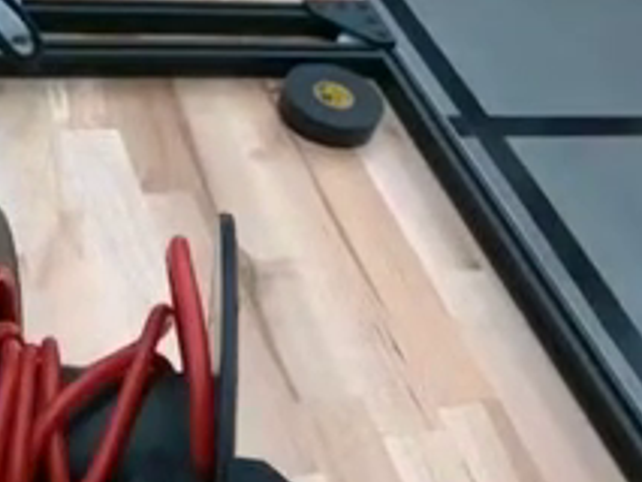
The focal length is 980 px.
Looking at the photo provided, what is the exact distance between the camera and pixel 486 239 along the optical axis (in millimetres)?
706

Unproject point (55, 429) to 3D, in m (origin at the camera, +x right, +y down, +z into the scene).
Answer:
(-0.033, 0.023, 0.117)

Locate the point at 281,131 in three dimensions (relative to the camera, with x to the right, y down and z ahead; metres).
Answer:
(-0.032, -0.079, 0.732)

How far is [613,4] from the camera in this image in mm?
2900

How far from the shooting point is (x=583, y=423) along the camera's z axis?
0.62m

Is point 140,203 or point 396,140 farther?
point 396,140

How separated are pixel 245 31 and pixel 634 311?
139.7 centimetres

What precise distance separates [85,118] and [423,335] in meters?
0.27

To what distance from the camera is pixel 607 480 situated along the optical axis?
0.59m

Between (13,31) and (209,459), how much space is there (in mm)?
620

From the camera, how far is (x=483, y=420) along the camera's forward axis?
59.2cm

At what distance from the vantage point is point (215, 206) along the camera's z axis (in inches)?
25.62

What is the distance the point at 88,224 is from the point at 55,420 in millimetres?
498

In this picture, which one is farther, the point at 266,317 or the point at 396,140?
the point at 396,140

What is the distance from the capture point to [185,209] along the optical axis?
64.0cm

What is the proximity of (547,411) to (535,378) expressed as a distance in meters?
0.03

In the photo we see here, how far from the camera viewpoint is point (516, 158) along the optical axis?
7.343 ft

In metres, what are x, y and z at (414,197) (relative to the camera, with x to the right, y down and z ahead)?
(0.062, -0.030, 0.725)

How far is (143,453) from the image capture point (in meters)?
0.11
